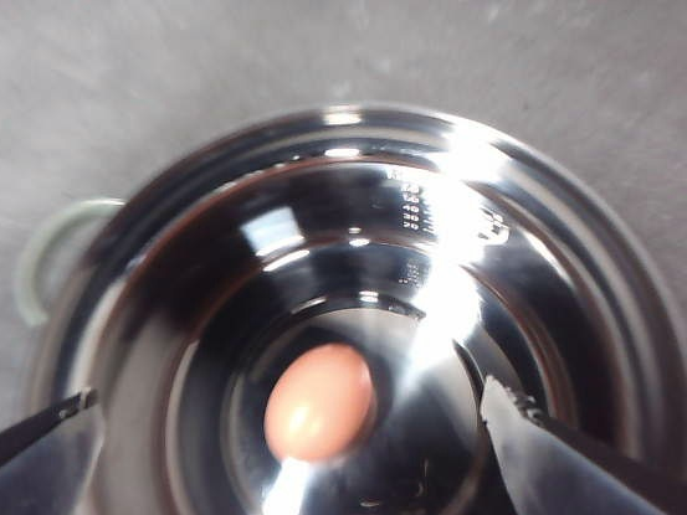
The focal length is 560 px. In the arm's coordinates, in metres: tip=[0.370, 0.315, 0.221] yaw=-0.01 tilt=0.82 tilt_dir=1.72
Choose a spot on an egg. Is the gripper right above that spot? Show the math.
Egg: pixel (321, 402)
Going straight down, the gripper lands at: (349, 484)
Gap right in the image: about -0.008 m
Gap up in the image: about 0.028 m
Image right, in the arm's axes = (cos(yaw), sin(yaw)) = (cos(-0.01), sin(-0.01)) = (1.000, -0.010)
Image up, in the arm's axes = (-sin(yaw), cos(yaw)) = (0.010, 1.000)
Move = gap right * image right + gap up * image up = -0.008 * (1.000, -0.010) + 0.028 * (0.010, 1.000) = (-0.008, 0.028) m
Target = tip + move = (0.370, 0.315) + (-0.008, 0.028) = (0.362, 0.343) m
Length of the move = sqrt((-0.008)^2 + 0.028^2) = 0.029 m
Lined up (within 0.02 m)? 0.029 >= 0.02, so no
